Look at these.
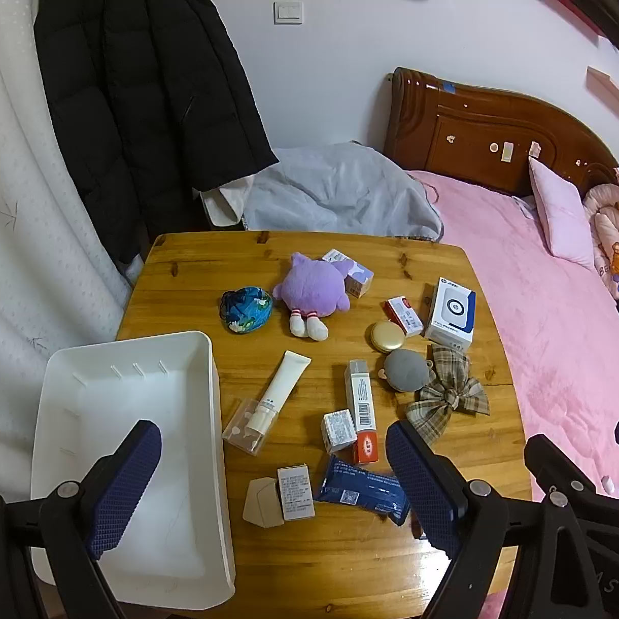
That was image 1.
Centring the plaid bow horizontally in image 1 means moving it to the left.
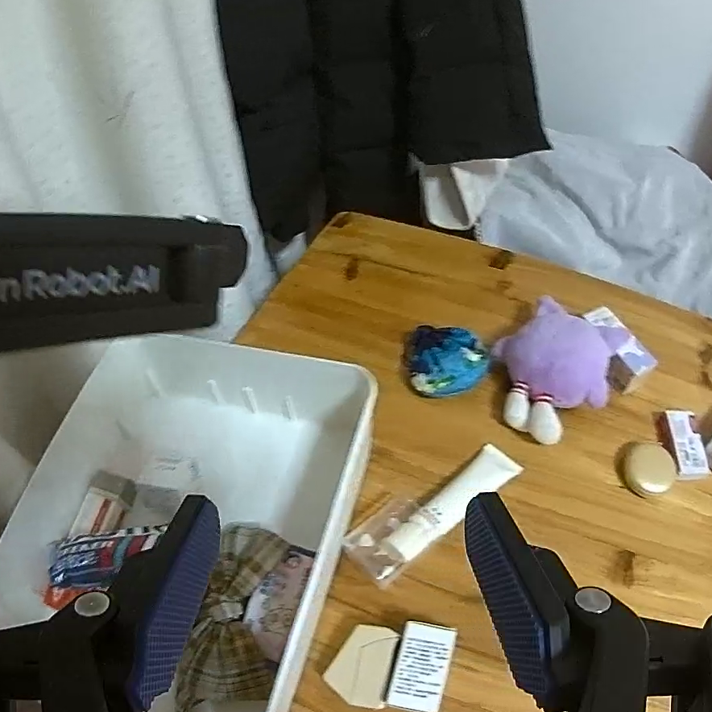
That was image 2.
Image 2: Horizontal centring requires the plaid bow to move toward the right.
